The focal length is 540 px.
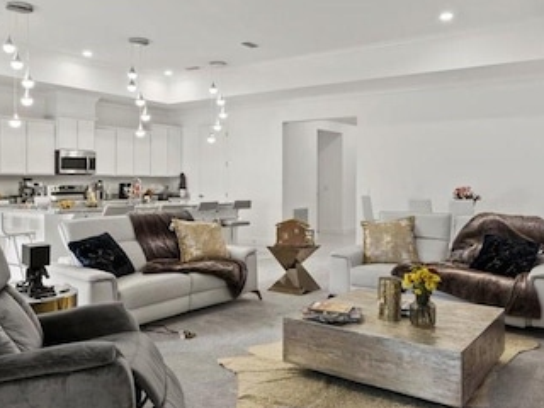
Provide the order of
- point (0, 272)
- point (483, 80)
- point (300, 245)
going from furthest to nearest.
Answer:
point (483, 80)
point (300, 245)
point (0, 272)

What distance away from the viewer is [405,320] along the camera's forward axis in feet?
11.1

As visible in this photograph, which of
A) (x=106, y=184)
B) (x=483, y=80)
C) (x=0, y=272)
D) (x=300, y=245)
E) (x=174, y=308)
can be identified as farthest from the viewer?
(x=106, y=184)

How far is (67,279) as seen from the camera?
4.02 meters

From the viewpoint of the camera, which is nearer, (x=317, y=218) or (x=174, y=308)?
(x=174, y=308)

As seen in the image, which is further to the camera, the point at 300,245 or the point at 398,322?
the point at 300,245

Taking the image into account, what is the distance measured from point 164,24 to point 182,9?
61cm

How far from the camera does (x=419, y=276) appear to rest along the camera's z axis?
3.26 metres

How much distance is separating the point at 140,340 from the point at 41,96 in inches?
269

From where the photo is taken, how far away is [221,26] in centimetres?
613

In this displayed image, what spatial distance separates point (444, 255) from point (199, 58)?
4527 mm

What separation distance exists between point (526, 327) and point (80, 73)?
263 inches

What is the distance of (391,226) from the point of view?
17.4 feet

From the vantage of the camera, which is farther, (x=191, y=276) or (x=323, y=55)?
(x=323, y=55)

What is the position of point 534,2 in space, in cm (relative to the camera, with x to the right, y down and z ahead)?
(257, -199, 537)

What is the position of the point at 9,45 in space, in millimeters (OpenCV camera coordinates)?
(-2438, -1476, 4854)

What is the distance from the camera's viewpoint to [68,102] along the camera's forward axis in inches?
329

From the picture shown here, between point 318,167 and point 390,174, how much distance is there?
3310mm

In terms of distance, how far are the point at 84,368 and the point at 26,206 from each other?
5906 mm

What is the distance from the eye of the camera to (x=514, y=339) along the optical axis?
4.13 m

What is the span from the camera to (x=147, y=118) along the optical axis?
7289 millimetres

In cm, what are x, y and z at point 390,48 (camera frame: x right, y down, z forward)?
(153, -204, 708)

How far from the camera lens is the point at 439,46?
6.71 m
